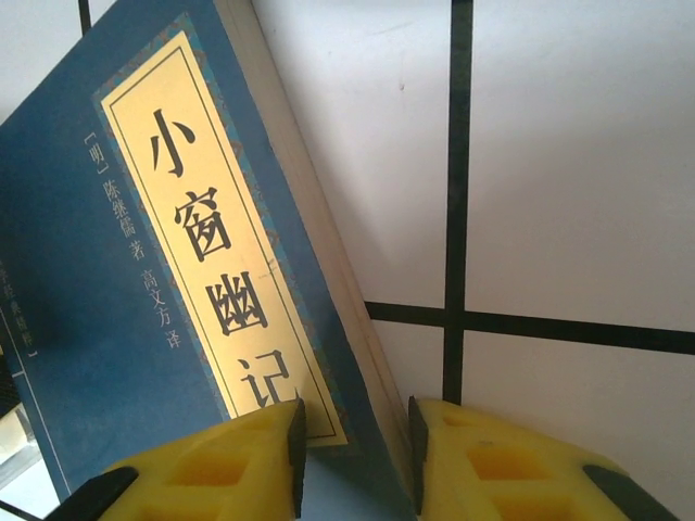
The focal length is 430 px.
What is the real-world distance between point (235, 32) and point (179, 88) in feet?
0.054

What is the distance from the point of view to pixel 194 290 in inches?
3.83

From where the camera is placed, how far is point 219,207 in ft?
0.297

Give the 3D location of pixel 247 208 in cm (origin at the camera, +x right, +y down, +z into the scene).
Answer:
(-2.1, -1.2, 8.8)

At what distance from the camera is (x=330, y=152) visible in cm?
9.1

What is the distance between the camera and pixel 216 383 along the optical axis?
0.329 feet

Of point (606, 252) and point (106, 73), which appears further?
point (106, 73)

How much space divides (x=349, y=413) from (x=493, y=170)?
0.181 ft

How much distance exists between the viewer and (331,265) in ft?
0.287

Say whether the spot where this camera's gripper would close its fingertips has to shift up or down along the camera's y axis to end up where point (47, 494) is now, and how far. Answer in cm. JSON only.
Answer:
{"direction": "down", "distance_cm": 5.2}

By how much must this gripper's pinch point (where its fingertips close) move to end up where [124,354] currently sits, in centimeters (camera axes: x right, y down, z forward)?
(-6.1, -1.1, 1.9)

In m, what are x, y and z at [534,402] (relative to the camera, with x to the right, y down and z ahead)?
(0.036, 0.027, 0.083)

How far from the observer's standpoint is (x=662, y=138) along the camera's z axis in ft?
0.223

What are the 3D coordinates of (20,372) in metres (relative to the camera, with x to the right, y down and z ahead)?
(-0.105, 0.035, 0.137)

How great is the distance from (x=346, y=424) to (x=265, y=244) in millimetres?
41

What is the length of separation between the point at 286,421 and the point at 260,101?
0.062m

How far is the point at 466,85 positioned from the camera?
0.258 ft

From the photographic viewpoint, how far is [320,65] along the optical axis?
89mm

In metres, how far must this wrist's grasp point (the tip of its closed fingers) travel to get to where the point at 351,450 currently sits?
0.006

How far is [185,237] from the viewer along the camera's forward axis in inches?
3.77

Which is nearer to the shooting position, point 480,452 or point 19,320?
point 480,452

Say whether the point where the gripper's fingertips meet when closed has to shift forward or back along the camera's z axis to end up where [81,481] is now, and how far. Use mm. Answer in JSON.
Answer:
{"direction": "forward", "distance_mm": 39}

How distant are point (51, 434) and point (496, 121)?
0.513ft

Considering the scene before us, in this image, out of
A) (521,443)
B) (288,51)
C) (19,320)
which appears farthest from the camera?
(19,320)

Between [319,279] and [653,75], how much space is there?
65 millimetres

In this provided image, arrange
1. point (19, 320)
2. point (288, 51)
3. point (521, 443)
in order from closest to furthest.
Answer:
point (521, 443)
point (288, 51)
point (19, 320)

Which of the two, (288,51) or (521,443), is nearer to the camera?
(521,443)
